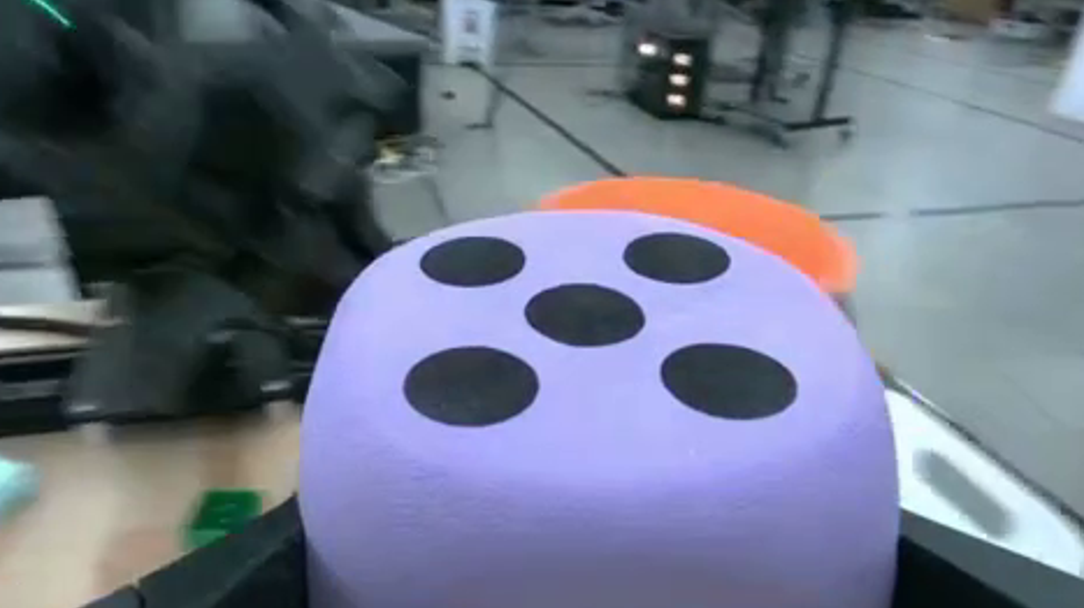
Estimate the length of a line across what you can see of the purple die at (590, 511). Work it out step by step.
True size ≈ 7.1 cm
Endpoints: (302, 511), (897, 511)
Size in the image = 897 - 302 = 595 px
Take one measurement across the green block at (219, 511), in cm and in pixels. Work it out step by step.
True size ≈ 3.8 cm
Endpoints: (184, 529), (256, 493)
Size in the image = sqrt((256 - 184)^2 + (529 - 493)^2) = 80 px
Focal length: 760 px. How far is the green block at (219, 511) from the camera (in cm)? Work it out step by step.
Distance from the camera = focal length * true size / size in the image = 760 * 3.8 / 80 = 36.1 cm
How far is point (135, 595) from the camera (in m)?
0.074
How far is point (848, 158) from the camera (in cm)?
434.8
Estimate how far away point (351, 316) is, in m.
0.099
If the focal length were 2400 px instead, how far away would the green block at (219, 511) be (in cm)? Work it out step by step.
Distance from the camera = focal length * true size / size in the image = 2400 * 3.8 / 80 = 114.0 cm
